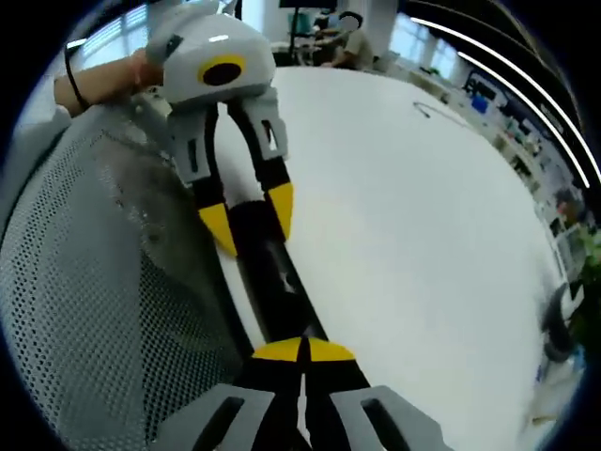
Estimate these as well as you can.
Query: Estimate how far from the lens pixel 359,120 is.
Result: 31.8 centimetres
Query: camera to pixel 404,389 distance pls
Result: 11.9 centimetres
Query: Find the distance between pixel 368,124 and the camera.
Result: 31.5 centimetres
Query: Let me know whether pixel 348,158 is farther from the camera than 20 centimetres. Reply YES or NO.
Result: YES
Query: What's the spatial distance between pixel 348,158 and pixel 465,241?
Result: 19.9 centimetres
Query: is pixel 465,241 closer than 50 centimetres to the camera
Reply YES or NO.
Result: YES
